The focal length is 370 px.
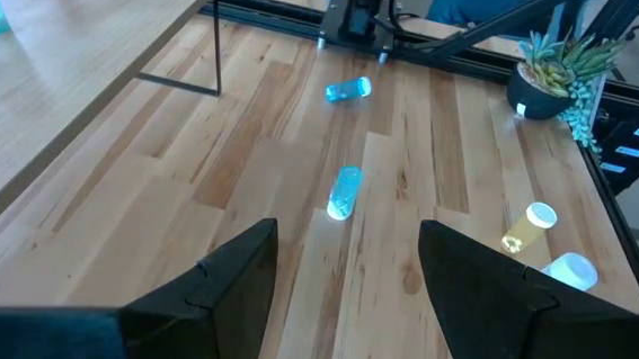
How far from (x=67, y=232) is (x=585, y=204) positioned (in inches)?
22.75

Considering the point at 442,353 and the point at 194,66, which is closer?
the point at 442,353

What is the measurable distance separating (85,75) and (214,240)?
173 mm

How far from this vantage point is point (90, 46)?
0.281 m

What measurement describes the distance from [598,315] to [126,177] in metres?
0.407

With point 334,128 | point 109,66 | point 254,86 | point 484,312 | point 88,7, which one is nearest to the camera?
point 484,312

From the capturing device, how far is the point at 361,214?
39.4 cm

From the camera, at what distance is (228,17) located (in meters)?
0.620

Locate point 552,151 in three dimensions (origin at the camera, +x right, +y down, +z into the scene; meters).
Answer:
(0.334, -0.040, 0.515)

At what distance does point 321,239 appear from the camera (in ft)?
1.202

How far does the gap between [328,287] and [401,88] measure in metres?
0.353

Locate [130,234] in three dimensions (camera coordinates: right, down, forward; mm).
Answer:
(-175, 51, 338)

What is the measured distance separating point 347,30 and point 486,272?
1.945ft

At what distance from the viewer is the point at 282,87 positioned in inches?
20.53

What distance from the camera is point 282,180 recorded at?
1.343 ft

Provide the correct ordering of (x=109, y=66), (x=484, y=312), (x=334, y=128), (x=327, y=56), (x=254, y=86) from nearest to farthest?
1. (x=484, y=312)
2. (x=109, y=66)
3. (x=334, y=128)
4. (x=254, y=86)
5. (x=327, y=56)

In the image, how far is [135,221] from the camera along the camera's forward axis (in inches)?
13.69

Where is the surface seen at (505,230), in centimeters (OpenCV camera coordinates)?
(21.0, 5.7, 40.9)

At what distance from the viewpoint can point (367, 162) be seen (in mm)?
447

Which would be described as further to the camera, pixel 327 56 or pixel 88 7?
pixel 327 56

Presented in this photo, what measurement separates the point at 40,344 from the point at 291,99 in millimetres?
487

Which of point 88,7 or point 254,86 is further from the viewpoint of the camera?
point 254,86

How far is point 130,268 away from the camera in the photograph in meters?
0.317
